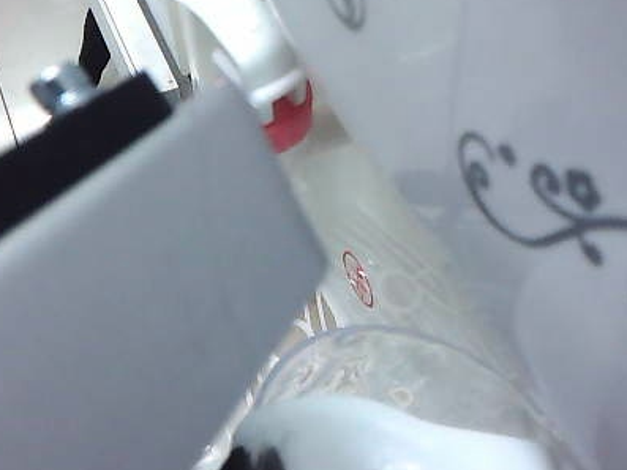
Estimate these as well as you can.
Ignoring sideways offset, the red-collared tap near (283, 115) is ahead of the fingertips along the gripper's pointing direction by 8.9 cm.
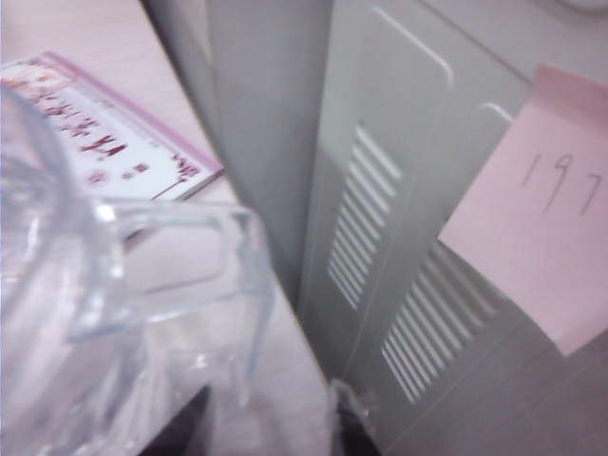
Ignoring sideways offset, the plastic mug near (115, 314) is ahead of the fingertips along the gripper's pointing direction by 5.5 cm.
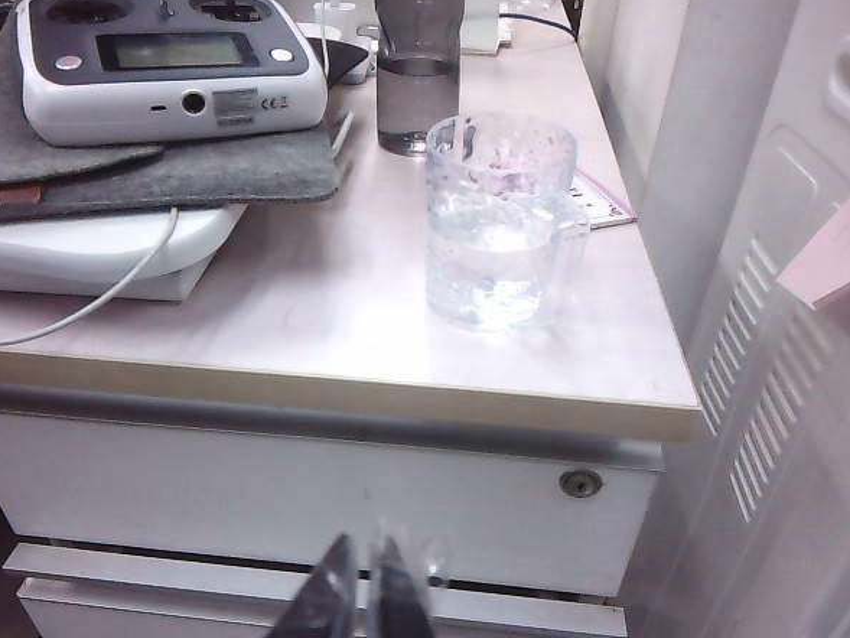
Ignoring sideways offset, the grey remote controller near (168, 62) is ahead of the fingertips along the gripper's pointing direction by 33.4 cm.
